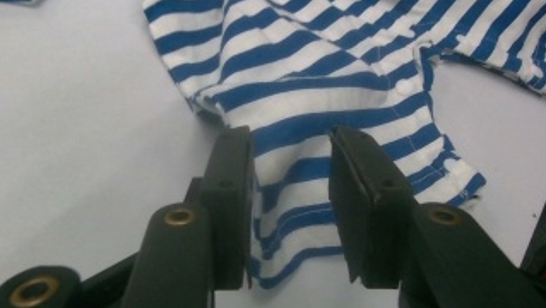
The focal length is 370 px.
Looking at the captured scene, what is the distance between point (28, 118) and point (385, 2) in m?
0.212

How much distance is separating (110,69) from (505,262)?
0.170 metres

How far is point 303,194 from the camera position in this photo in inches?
5.91

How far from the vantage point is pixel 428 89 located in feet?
0.678

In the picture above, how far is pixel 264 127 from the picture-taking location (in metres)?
0.124

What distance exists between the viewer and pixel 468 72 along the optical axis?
22.5cm

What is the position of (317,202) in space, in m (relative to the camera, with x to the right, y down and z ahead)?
(0.018, 0.020, 0.153)

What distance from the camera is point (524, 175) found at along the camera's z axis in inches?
7.69

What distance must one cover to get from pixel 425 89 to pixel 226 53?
10.8 cm

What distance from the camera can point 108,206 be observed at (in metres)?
0.142

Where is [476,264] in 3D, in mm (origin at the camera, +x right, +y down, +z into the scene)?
(31, 17, 59)

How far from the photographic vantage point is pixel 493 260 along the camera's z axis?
6.0 centimetres

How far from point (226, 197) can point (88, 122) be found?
112mm

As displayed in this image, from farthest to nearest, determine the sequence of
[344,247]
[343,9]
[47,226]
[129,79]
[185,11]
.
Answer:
[343,9]
[185,11]
[129,79]
[47,226]
[344,247]

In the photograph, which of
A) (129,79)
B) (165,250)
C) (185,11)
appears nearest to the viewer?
(165,250)

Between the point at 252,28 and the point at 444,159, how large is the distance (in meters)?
0.112

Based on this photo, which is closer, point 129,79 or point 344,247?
point 344,247

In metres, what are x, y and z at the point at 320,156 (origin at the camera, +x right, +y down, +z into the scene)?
(0.019, 0.001, 0.152)

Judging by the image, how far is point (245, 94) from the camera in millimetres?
127

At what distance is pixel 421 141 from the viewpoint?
184mm

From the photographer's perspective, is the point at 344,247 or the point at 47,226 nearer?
the point at 344,247

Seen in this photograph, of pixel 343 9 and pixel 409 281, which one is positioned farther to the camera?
pixel 343 9

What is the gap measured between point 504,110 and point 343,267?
140 mm
